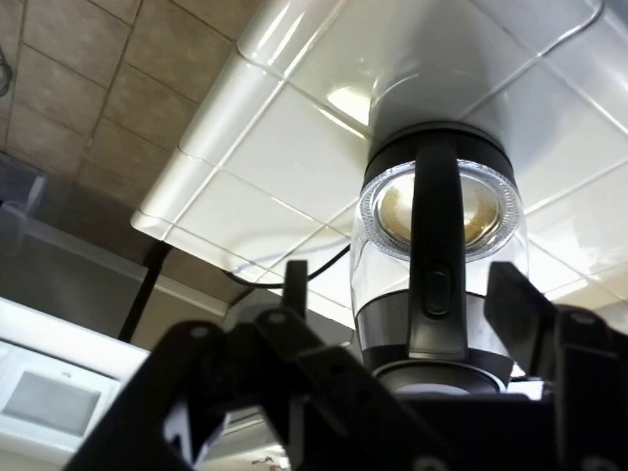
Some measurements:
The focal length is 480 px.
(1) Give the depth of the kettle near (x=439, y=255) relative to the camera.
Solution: About 30.9 cm
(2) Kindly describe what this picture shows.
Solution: The picture shows a tilted view of a kitchen in which a black robotic gripper is positioned before a transparent kettle on a white tiled counter, with a brown tiled floor visible beyond.
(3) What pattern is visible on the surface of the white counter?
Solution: A grid of square tiles
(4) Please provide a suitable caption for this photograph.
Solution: A glass kettle with a black handle stands on a white tiled counter, with a black gripper in the foreground.
